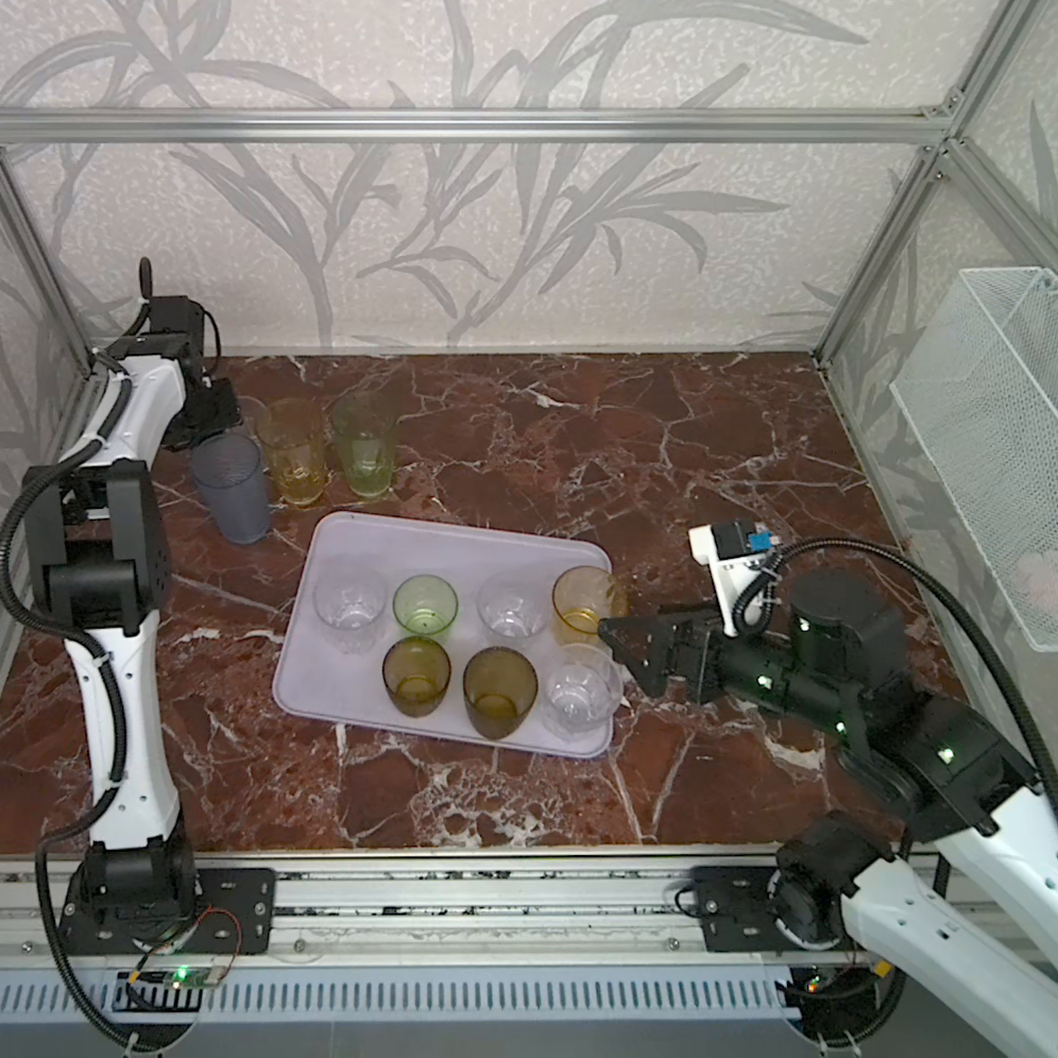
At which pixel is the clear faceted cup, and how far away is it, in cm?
(351, 604), 95.2 cm
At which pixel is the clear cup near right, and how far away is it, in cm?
(512, 611), 95.5 cm
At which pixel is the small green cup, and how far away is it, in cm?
(423, 603), 93.0 cm
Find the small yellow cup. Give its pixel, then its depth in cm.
(577, 607), 92.9 cm
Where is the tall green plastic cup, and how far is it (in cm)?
(368, 446), 100.3 cm
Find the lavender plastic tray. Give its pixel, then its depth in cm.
(421, 623), 93.8 cm
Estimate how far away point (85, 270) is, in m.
1.151
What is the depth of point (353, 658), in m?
0.920
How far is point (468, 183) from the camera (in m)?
1.060
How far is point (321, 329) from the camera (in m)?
1.259
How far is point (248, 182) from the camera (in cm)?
105.1
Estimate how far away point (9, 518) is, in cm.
54.2
